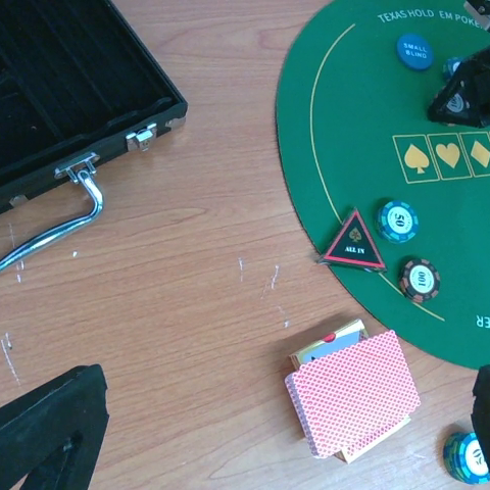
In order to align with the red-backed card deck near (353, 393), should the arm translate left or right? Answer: Right, judging by the image.
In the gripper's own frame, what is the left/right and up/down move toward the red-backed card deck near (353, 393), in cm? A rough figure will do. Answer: It's 5 centimetres right and 16 centimetres down in the gripper's frame.
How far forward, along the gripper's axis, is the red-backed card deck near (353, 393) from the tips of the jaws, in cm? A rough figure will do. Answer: 16 centimetres along the approach axis.
